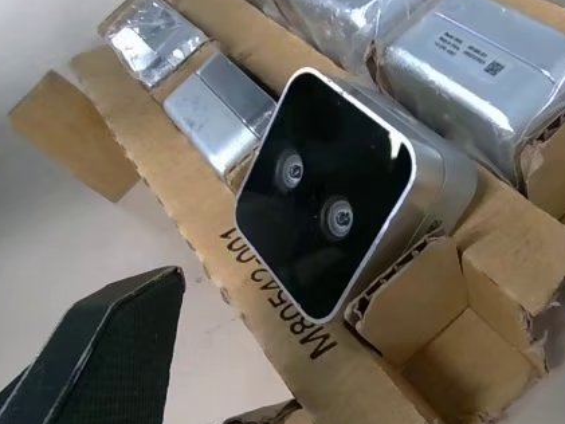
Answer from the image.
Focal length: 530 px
Q: What distance separates the spot at (x=419, y=149) from the camera? A rough figure will do. Reply in plain English.
A: As far as I can tell, the spot at (x=419, y=149) is 9 cm from the camera.
Q: Looking at this photo, what's the depth of the spot at (x=507, y=124)? A rough figure will do. Reply in plain English.
A: In camera coordinates, the spot at (x=507, y=124) has a depth of 10 cm.
Q: distance camera the spot at (x=243, y=34)
A rough figure will do. Reply in plain English.
A: The z-distance from the camera to the spot at (x=243, y=34) is 17 cm.
